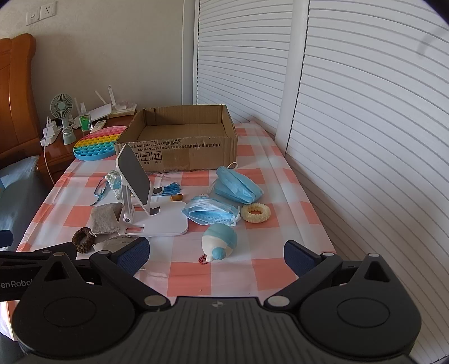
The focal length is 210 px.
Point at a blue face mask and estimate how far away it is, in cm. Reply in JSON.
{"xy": [203, 210], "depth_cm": 31.7}
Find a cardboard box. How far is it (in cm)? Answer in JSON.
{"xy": [173, 149], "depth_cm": 40.3}
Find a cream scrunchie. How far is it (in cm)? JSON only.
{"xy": [251, 217], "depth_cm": 32.4}
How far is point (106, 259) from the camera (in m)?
0.078
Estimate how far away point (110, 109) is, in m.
0.859
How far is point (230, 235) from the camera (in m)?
0.267
